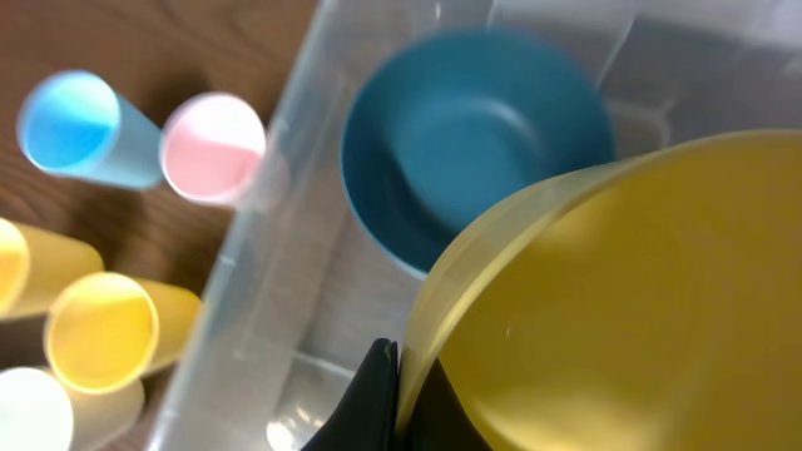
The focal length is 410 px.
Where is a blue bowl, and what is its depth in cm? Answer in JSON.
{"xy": [478, 119], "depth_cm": 30.1}
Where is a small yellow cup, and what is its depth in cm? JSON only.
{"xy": [120, 320], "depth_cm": 29.7}
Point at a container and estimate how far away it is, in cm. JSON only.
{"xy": [694, 68], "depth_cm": 34.5}
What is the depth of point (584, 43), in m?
0.357
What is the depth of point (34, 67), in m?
0.407
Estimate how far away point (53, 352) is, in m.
0.262
